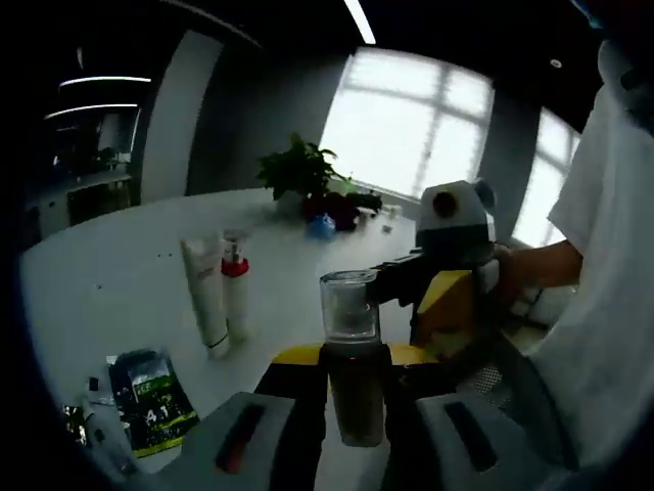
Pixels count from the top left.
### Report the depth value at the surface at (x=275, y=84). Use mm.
Approx. 2024 millimetres

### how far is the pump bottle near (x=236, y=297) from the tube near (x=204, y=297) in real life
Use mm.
Approx. 58 millimetres

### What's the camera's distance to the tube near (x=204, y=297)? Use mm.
Approx. 197 millimetres

